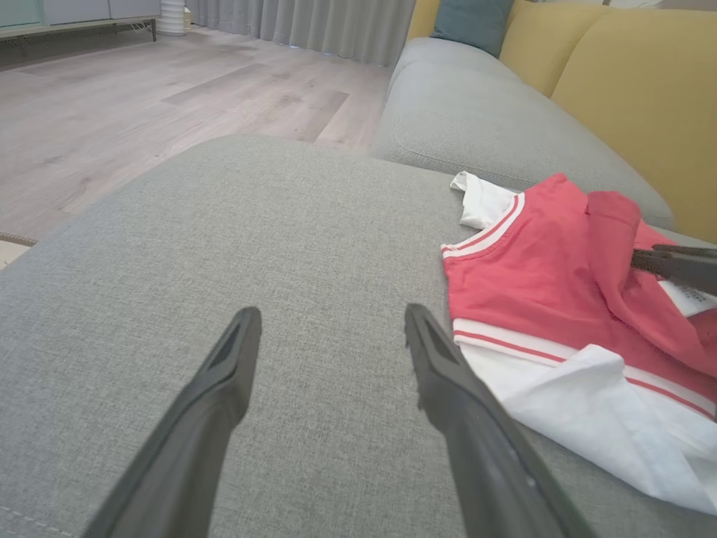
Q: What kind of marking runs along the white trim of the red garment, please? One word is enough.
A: Stripe
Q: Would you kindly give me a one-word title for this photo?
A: Laundry
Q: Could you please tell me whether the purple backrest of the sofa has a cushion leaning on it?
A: The sofa's backrest is actually yellow rather than purple, and a dark teal cushion is leaning on it.
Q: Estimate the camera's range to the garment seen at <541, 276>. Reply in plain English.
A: 28.2 centimetres from the camera.
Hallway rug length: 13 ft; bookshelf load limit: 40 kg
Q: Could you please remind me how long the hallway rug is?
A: The hallway rug is 13 ft long.
